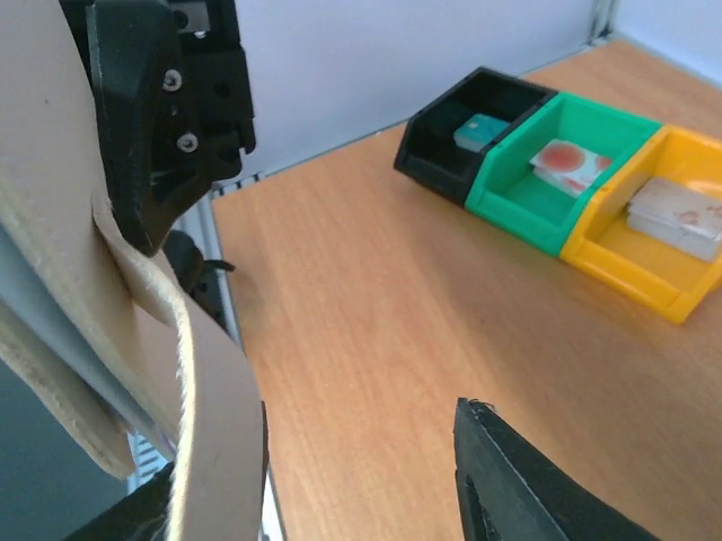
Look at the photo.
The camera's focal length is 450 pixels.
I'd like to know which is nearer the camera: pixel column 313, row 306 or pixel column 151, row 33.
Pixel column 151, row 33
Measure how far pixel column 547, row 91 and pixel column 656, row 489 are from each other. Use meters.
~0.433 m
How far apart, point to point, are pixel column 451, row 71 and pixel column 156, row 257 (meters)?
~0.738 m
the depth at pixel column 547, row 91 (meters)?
~0.536 m
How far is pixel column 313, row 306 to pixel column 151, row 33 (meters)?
~0.399 m
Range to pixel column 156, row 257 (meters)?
~0.114 m
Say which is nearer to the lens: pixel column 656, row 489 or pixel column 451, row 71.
Pixel column 656, row 489
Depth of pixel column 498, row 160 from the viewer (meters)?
~0.493 m
